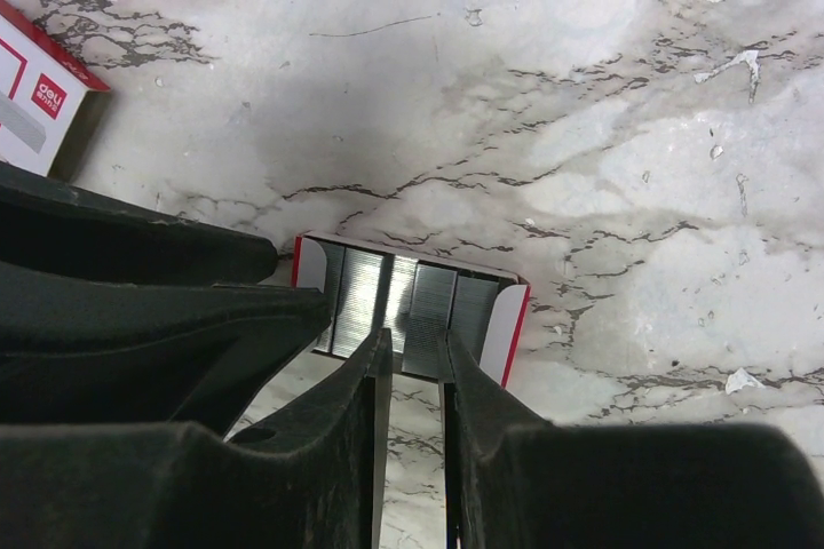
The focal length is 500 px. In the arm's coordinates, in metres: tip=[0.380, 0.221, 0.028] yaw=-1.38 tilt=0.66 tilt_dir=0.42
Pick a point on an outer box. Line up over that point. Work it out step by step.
Outer box: pixel (25, 97)
Where the gripper would land: (419, 335)
Error right in the picture: about -0.122 m
Error up in the picture: about 0.073 m
Picture right, in the arm's axes = (cos(yaw), sin(yaw)) = (cos(-1.38), sin(-1.38)) = (0.190, -0.982)
Picture up, in the arm's axes = (-sin(yaw), cos(yaw)) = (0.982, 0.190)
Move = error right * picture right + error up * picture up = -0.122 * (0.190, -0.982) + 0.073 * (0.982, 0.190) = (0.049, 0.134) m
Goal = tip + move = (0.380, 0.221) + (0.049, 0.134) = (0.429, 0.355) m
Length of the move = sqrt(0.049^2 + 0.134^2) = 0.143 m
Lined up already (within 0.02 m)? 0.143 >= 0.02, so no
